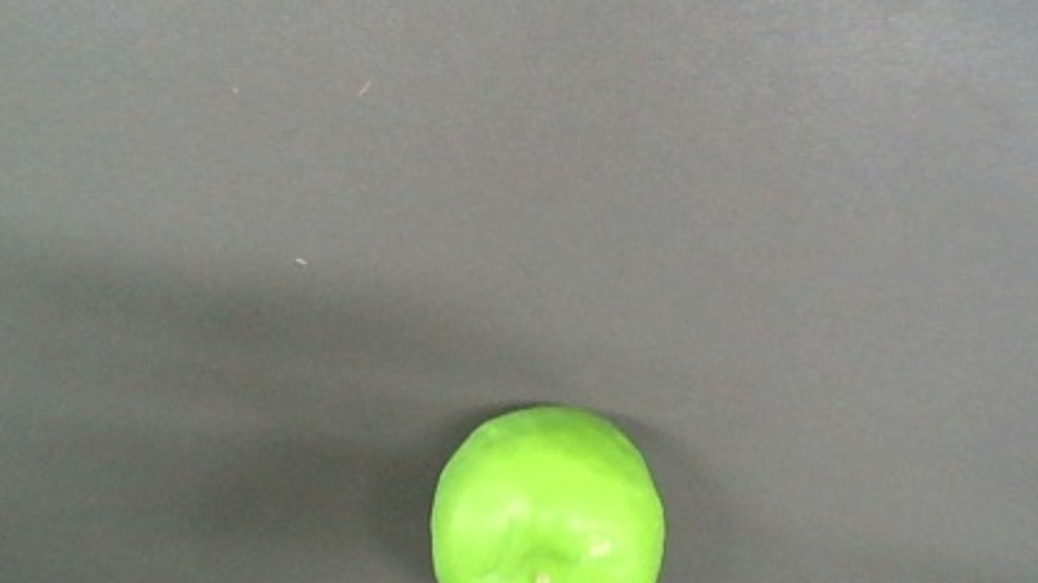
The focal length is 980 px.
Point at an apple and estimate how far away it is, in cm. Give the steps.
Position in the image: (549, 511)
Edge pixels: (433, 531), (664, 531)
Span in the image = 664 - 433 = 231 px
Actual span ≈ 7.3 cm
Distance from the camera = focal length * actual span / span in the image = 980 * 7.3 / 231 = 31.0 cm
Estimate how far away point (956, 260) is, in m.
0.340
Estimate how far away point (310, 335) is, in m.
0.347
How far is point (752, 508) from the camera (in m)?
0.356
